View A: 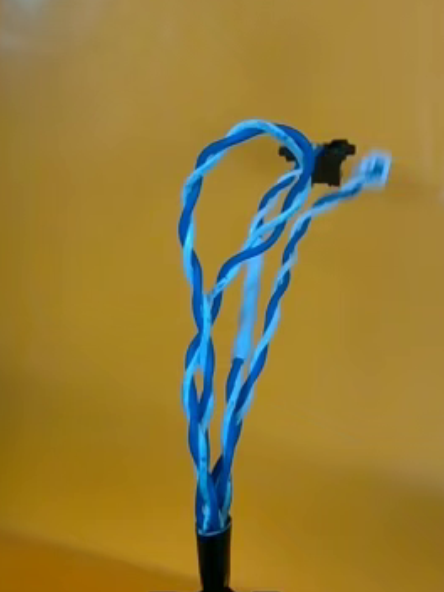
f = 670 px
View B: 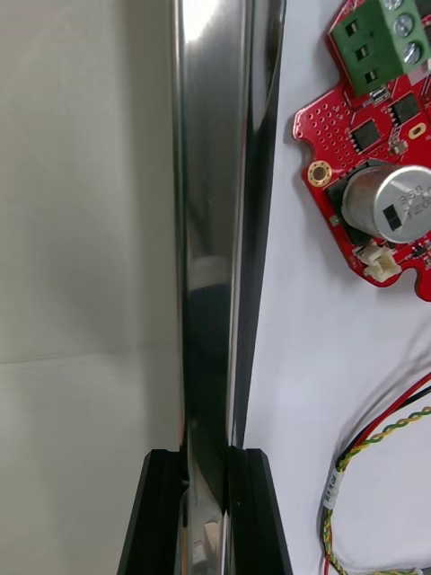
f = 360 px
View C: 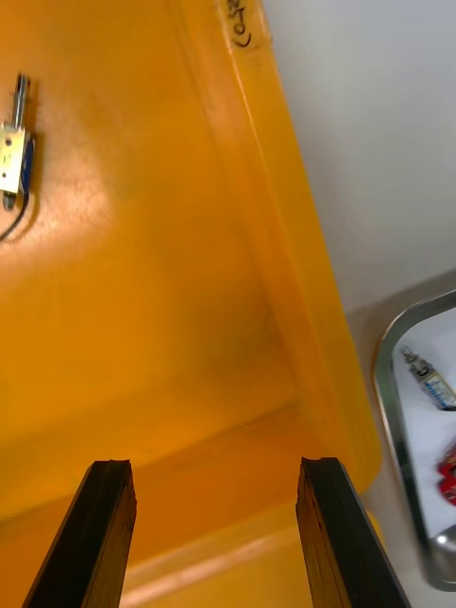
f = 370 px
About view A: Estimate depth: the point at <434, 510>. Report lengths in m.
0.181
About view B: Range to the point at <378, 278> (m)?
0.115
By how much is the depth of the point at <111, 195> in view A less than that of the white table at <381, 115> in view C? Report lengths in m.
0.046
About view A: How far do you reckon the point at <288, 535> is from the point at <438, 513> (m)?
0.041
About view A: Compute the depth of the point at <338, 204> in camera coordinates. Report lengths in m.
0.159
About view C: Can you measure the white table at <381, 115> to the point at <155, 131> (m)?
0.126
